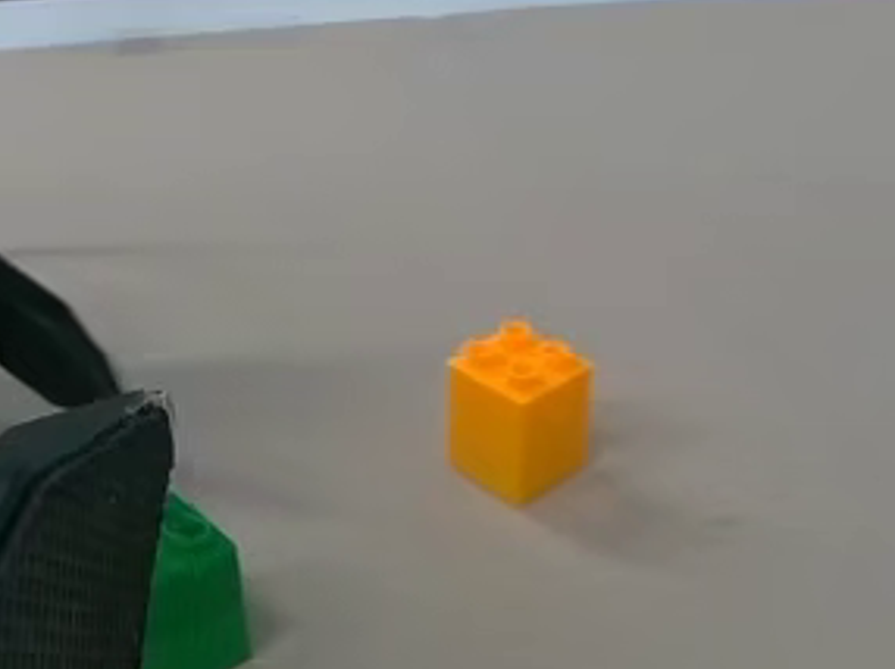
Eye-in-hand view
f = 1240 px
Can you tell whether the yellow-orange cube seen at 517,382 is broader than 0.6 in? Yes.
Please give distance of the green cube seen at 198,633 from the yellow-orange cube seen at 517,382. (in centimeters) 10.6 cm.
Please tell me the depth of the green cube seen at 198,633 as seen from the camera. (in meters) 0.274 m.
